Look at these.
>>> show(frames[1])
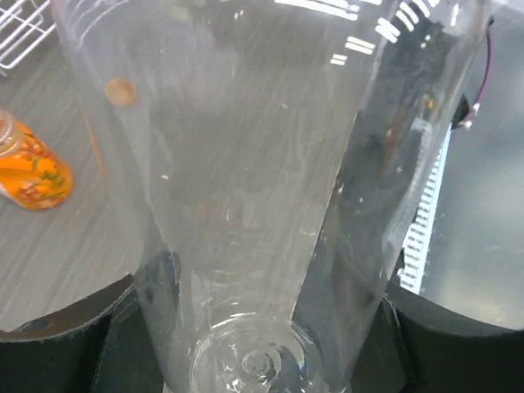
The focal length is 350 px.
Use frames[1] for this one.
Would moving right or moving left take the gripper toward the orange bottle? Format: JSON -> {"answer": "left"}
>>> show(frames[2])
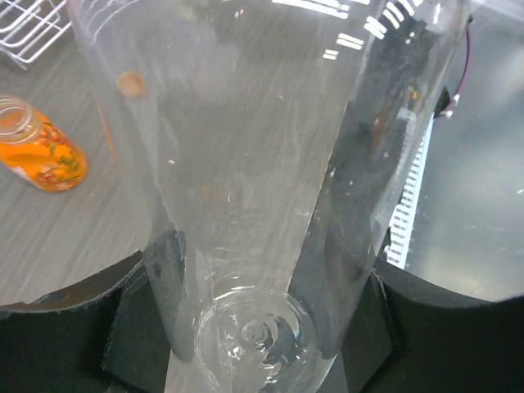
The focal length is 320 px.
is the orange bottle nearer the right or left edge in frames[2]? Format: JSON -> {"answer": "left"}
